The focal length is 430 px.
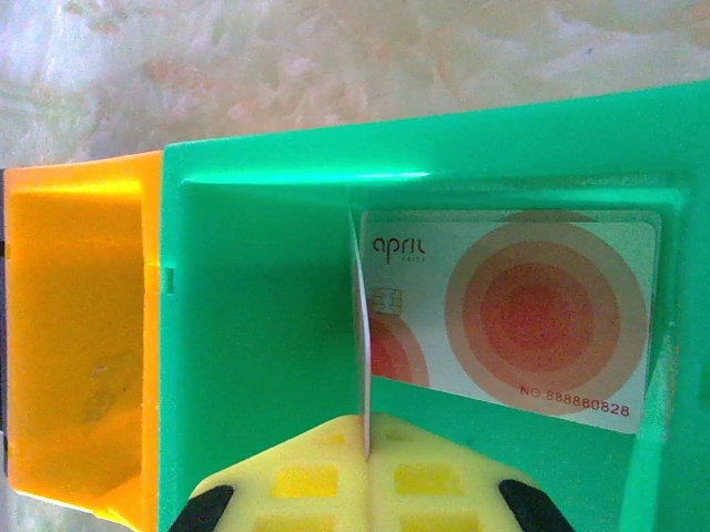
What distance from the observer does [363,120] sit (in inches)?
6.70

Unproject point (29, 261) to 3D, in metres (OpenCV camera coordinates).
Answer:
(-0.140, -0.002, 0.182)

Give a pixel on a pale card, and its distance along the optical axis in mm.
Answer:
(533, 321), 121 mm

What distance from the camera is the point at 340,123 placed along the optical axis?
0.177m

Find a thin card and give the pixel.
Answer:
[362, 331]

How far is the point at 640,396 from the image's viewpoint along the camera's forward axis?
0.108 m

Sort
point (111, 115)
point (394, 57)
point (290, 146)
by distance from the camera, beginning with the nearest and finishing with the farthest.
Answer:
point (290, 146) → point (394, 57) → point (111, 115)

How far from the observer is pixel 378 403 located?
0.163 metres

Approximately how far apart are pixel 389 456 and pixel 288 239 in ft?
0.255

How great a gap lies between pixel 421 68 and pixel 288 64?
6.7 centimetres

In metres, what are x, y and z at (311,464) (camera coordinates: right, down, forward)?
(-0.008, 0.032, 0.070)

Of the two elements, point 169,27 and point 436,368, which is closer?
point 436,368

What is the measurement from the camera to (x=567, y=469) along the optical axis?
128 mm

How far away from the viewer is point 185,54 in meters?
0.235

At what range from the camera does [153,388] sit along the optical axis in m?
0.119

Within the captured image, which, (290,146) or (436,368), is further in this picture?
(436,368)

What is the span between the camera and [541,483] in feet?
0.436

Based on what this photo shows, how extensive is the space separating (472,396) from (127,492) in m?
0.189

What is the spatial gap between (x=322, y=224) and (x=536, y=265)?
67 millimetres
